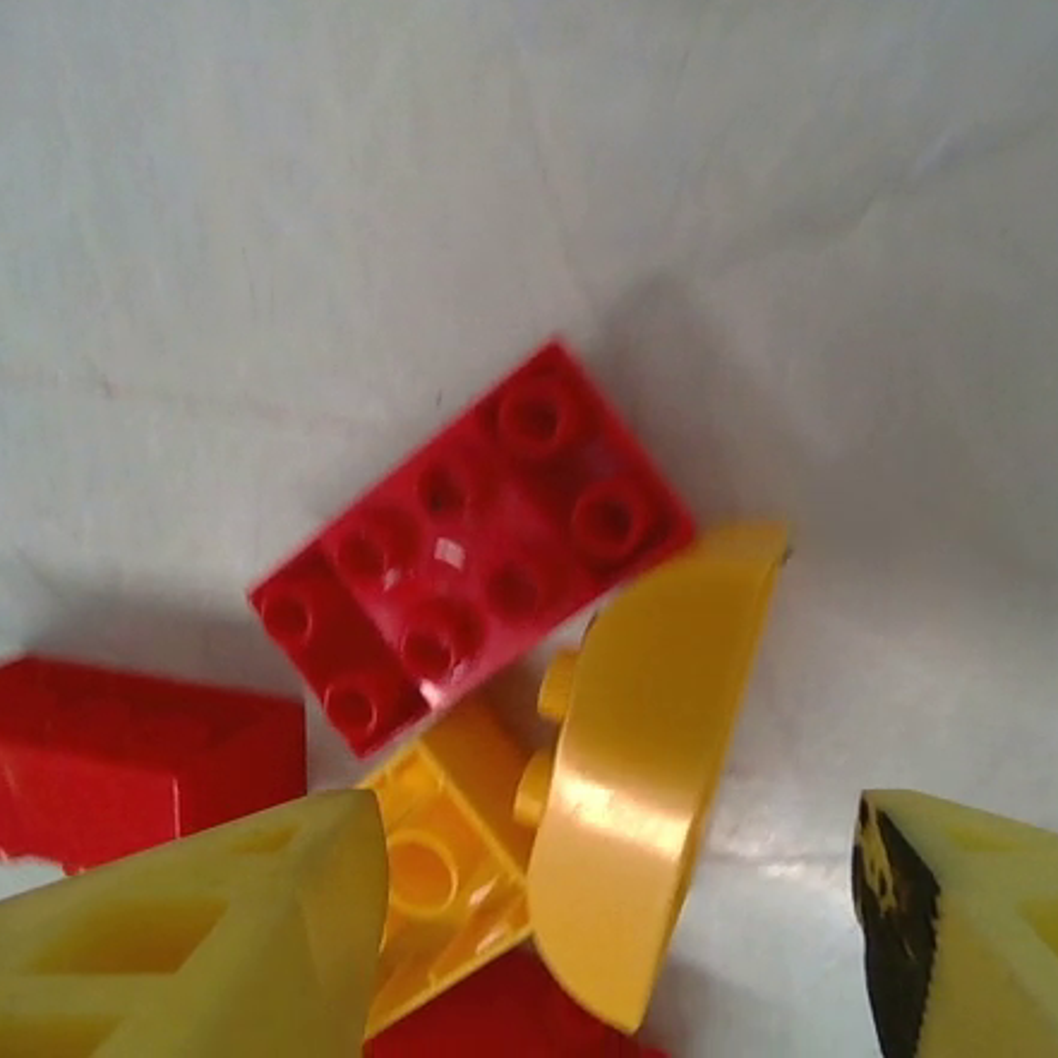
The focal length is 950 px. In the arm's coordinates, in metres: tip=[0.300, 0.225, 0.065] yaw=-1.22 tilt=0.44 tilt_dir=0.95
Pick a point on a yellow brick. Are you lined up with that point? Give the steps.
Yellow brick: at (435, 869)
Going straight down, the gripper lands at: (663, 759)
Gap right in the image ≈ -0.037 m
Gap up in the image ≈ -0.025 m
Image right, in the arm's axes = (cos(yaw), sin(yaw)) = (cos(-1.22), sin(-1.22)) = (0.344, -0.939)
Image up, in the arm's axes = (-sin(yaw), cos(yaw)) = (0.939, 0.344)
Move = gap right × image right + gap up × image up = -0.037 × (0.344, -0.939) + (-0.025) × (0.939, 0.344) = (-0.036, 0.026) m
New position = tip + move = (0.300, 0.225) + (-0.036, 0.026) = (0.264, 0.251) m
Distance to move = √((-0.036)² + 0.026²) = 0.044 m
Lined up (within 0.02 m)? 0.044 ≥ 0.02, so no
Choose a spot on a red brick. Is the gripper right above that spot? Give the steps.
Red brick: at (476, 540)
Going straight down, the gripper lands at: (663, 759)
Gap right in the image ≈ -0.027 m
Gap up in the image ≈ 0.024 m
Image right, in the arm's axes = (cos(yaw), sin(yaw)) = (cos(-1.22), sin(-1.22)) = (0.344, -0.939)
Image up, in the arm's axes = (-sin(yaw), cos(yaw)) = (0.939, 0.344)
Move = gap right × image right + gap up × image up = -0.027 × (0.344, -0.939) + 0.024 × (0.939, 0.344) = (0.013, 0.034) m
New position = tip + move = (0.300, 0.225) + (0.013, 0.034) = (0.313, 0.259) m
Distance to move = √(0.013² + 0.034²) = 0.036 m
Lined up (within 0.02 m)? 0.036 ≥ 0.02, so no
